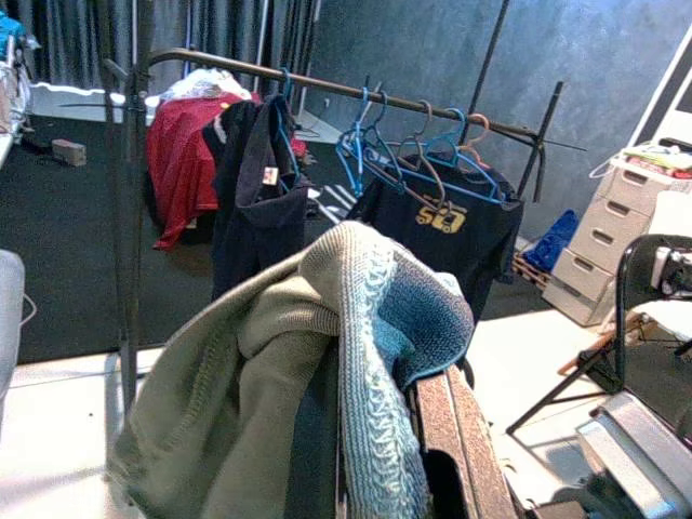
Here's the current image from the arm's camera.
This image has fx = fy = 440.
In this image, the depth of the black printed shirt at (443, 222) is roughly 40.4 inches.
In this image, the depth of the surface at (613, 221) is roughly 66.1 inches.
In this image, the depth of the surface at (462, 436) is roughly 2.7 inches.
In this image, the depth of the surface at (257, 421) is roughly 4.2 inches.
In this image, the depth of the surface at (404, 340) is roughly 3.3 inches.
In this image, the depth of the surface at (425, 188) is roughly 39.6 inches.
